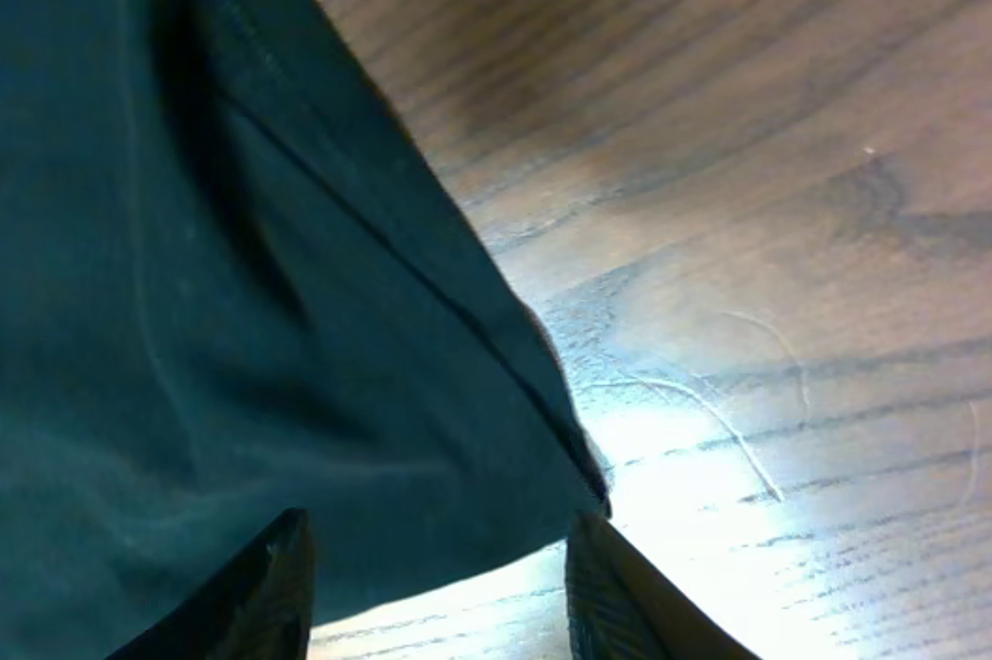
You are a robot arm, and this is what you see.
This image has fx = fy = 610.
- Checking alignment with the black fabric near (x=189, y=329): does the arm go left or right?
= left
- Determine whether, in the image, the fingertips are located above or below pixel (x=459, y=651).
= above
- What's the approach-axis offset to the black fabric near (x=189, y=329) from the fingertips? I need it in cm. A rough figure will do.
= 9
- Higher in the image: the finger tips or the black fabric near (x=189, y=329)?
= the black fabric near (x=189, y=329)
